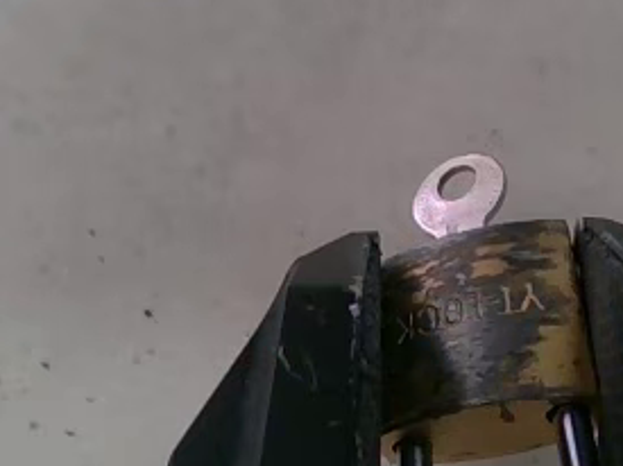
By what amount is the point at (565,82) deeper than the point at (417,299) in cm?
3.6 cm

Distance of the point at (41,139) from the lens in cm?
13.7 cm

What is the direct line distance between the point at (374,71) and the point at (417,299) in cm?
5.3 cm

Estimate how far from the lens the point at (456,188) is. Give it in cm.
10.6 cm

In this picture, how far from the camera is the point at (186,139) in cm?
13.3 cm

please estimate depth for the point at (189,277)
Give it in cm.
12.0 cm

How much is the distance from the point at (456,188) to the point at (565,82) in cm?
3.4 cm

